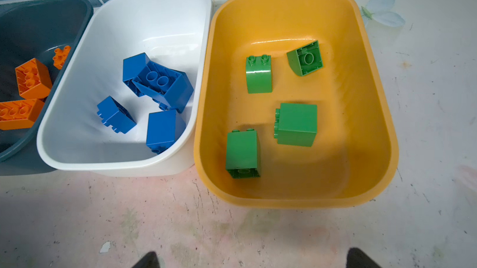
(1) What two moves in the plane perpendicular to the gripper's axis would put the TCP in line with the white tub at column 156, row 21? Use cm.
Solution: 14.1 cm left, 11.0 cm up
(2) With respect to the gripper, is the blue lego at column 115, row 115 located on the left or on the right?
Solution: left
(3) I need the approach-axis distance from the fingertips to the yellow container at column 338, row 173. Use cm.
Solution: 11.6 cm
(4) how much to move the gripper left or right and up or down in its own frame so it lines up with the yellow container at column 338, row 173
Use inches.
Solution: 3.8 in right, 1.3 in down
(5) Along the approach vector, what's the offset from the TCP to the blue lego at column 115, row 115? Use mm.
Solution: 169 mm
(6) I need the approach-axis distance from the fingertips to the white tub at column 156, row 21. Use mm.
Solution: 295 mm
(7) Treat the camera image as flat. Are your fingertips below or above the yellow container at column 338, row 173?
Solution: below
